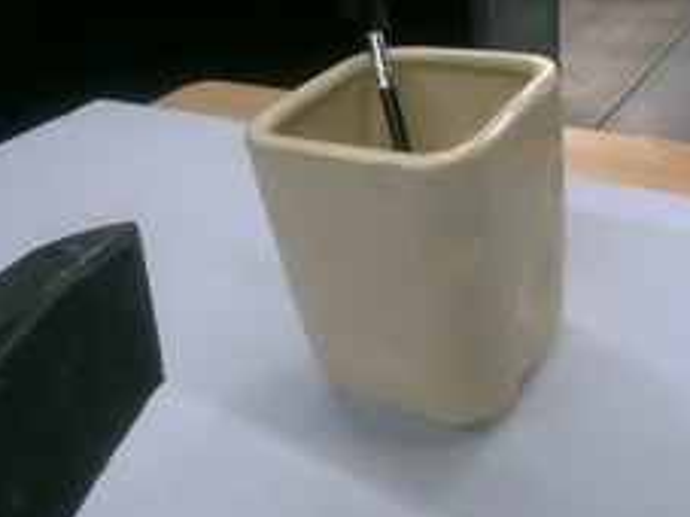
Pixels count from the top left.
1. Say the depth of the black pen at column 381, row 65. Measure in centimeters. A rough figure will do.
Roughly 23 centimeters.
2. Give the depth of the point at column 338, row 86 relative to the camera. Measure in centimeters. A rough figure will do.
Roughly 23 centimeters.
3. Okay, how far behind the point at column 469, row 135 does the point at column 217, row 156 sit? Measure in centimeters. A rough figure will do.
Roughly 22 centimeters.
4. Would you say the point at column 445, row 488 is behind the cream square cup at column 414, row 235, depth-wise, from the camera's view?
Yep.
5. Give me the range from the camera to the point at column 19, row 229. Measure in centimeters. A rough figure will do.
Roughly 43 centimeters.
6. So how far away from us is the point at column 621, row 442 in this picture? Measure in centimeters. A rough figure will do.
Roughly 21 centimeters.
7. Tell me the distance from the viewpoint to the point at column 384, row 375. Measure in centimeters. A rough figure will do.
Roughly 23 centimeters.
8. What's the length of the vector from the black pen at column 381, row 65 to the point at column 469, row 135? Measure in centimeters. A rough figure will do.
Roughly 4 centimeters.
